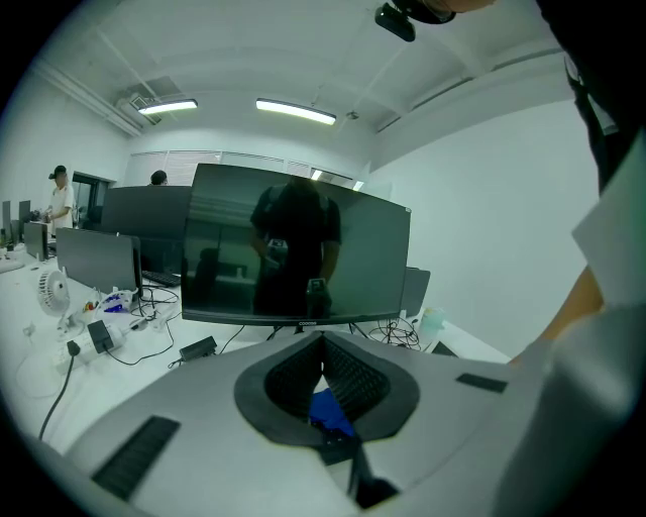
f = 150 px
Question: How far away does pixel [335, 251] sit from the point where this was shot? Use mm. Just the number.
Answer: 376

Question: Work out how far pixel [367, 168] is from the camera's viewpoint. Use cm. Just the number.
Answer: 235.3

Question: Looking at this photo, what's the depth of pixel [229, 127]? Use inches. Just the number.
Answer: 81.9

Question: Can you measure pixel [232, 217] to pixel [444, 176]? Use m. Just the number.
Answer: 2.056

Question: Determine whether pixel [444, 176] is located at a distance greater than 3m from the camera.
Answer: No.

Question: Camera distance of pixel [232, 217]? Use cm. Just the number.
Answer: 29.6

